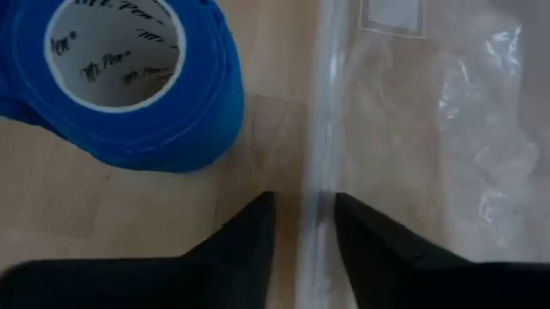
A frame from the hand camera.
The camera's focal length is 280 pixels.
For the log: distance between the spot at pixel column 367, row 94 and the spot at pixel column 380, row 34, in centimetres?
2.7 centimetres
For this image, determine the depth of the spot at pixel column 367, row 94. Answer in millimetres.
116 millimetres
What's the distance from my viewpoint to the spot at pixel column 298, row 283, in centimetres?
10.9 centimetres
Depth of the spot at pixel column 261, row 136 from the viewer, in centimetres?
11.1 centimetres
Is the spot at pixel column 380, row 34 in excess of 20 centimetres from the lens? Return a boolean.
False
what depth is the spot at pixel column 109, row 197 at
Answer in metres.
0.104 metres
